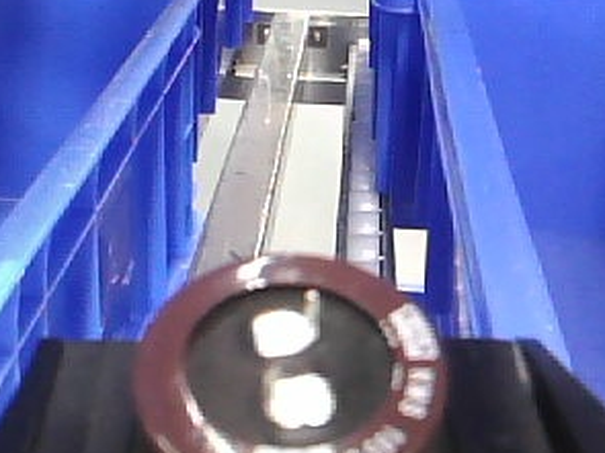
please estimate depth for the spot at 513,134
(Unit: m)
0.600 meters.
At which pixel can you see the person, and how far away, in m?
Not in frame.
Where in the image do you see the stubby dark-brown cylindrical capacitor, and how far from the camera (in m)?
292,388, 0.094 meters
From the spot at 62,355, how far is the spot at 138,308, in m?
0.379 meters.
